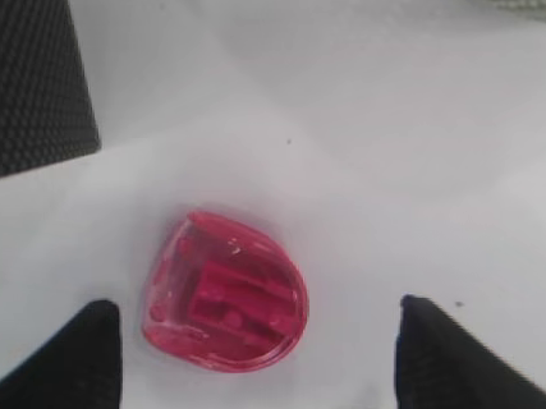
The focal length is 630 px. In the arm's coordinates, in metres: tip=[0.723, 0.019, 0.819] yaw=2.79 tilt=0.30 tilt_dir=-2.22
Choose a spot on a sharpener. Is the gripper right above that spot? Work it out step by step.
Sharpener: at (224, 309)
Going straight down, the gripper lands at: (244, 293)
Gap right in the picture: about -0.005 m
Gap up in the picture: about -0.004 m
Picture right, in the arm's axes = (cos(yaw), sin(yaw)) = (cos(2.79), sin(2.79)) = (-0.939, 0.344)
Picture up, in the arm's axes = (-sin(yaw), cos(yaw)) = (-0.344, -0.939)
Move = gap right * picture right + gap up * picture up = -0.005 * (-0.939, 0.344) + (-0.004) * (-0.344, -0.939) = (0.006, 0.002) m
Goal = tip + move = (0.723, 0.019) + (0.006, 0.002) = (0.729, 0.021) m
Distance to move = sqrt(0.006^2 + 0.002^2) = 0.006 m
Lined up (within 0.02 m)? 0.006 < 0.02, so yes
